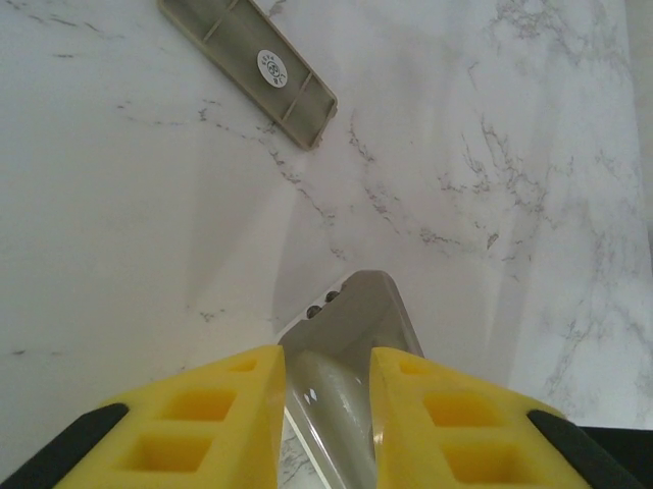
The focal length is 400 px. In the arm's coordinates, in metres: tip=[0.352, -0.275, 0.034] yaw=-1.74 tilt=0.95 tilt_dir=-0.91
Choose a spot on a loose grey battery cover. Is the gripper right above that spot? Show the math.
Loose grey battery cover: pixel (256, 63)
Spot straight below the gripper: (320, 365)
Gap right in the image ≈ -0.010 m
Gap up in the image ≈ 0.082 m
Image right, in the arm's axes = (cos(yaw), sin(yaw)) = (cos(-1.74), sin(-1.74)) = (-0.168, -0.986)
Image up, in the arm's axes = (-sin(yaw), cos(yaw)) = (0.986, -0.168)
Move = gap right × image right + gap up × image up = -0.010 × (-0.168, -0.986) + 0.082 × (0.986, -0.168) = (0.083, -0.004) m
Goal = tip + move = (0.352, -0.275) + (0.083, -0.004) = (0.435, -0.279) m
Distance to move = √(0.083² + (-0.004)²) = 0.083 m
Lined up (within 0.02 m)? 0.083 ≥ 0.02, so no
